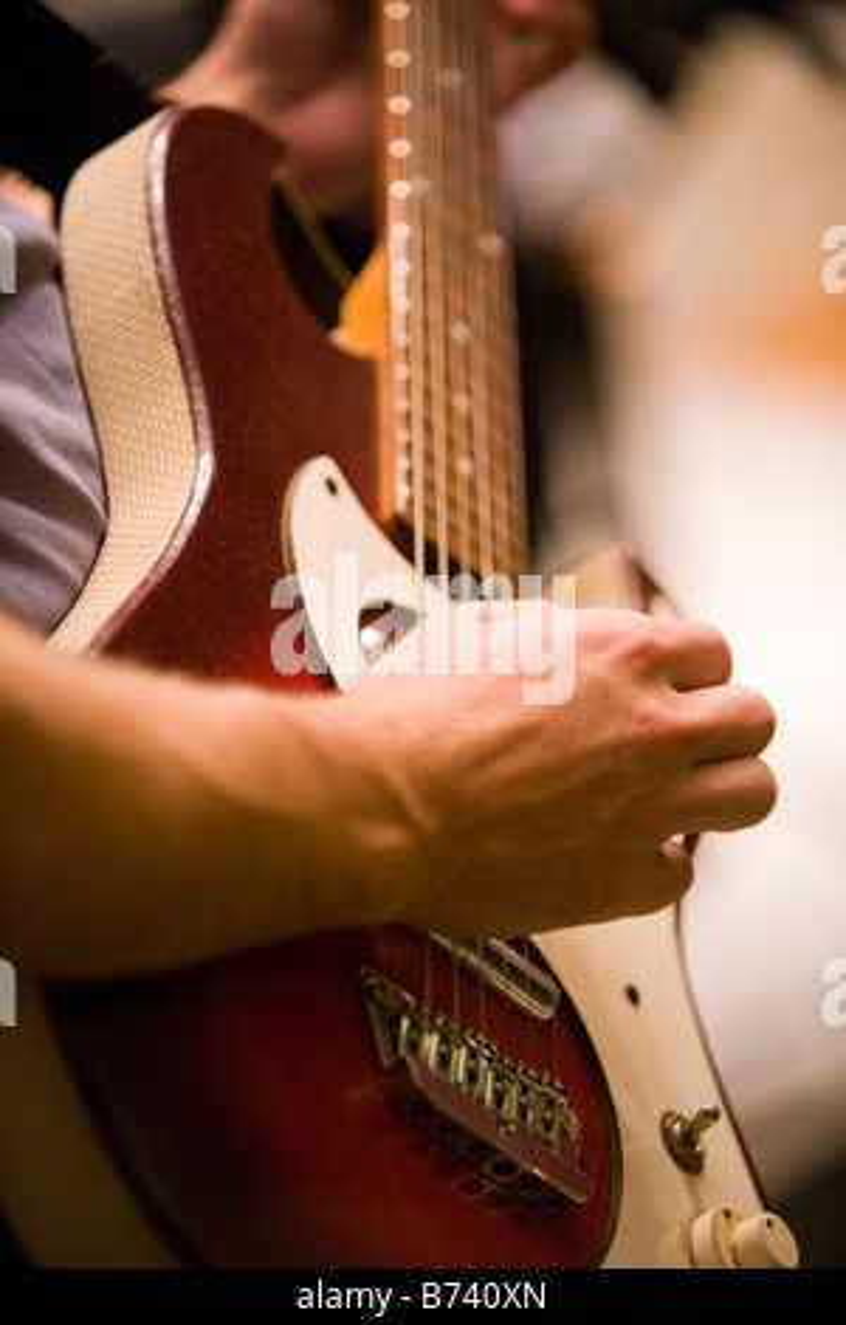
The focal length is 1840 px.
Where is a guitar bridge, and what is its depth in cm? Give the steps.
Location: (480, 1098)
Opposite edges: (362, 985), (587, 1199)
Span in the image = √((587 − 362)² + (1199 − 985)²) = 311 px
True span ≈ 8.2 cm
Distance = focal length × true span / span in the image = 1840 × 8.2 / 311 = 48.5 cm
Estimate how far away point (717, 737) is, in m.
0.525
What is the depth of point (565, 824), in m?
0.496
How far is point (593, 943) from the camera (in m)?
0.593
